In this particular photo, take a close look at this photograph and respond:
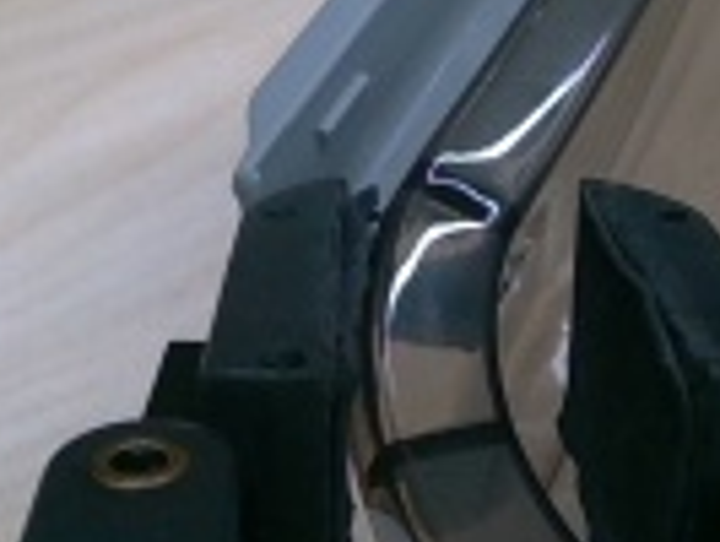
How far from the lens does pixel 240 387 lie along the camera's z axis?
0.076m

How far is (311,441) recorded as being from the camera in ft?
0.250

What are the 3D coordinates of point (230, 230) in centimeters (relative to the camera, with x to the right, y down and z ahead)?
(-2.7, -0.9, 24.7)

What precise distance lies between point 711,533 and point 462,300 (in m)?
0.033

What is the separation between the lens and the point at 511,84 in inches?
4.29

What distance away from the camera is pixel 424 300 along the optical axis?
0.102 metres

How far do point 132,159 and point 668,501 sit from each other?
0.629 ft

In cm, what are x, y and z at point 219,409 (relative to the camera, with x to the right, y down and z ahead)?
(-0.9, 0.9, 7.7)

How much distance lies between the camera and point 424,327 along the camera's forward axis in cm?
10.1

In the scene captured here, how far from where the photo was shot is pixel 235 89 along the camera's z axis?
0.266 metres

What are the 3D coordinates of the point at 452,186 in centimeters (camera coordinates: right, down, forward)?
(0.8, -0.8, 10.5)

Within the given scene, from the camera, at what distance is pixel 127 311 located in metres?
0.233

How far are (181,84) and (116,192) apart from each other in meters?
0.032

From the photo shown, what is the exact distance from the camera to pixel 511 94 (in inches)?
4.27

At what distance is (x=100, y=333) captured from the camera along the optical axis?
0.230 meters
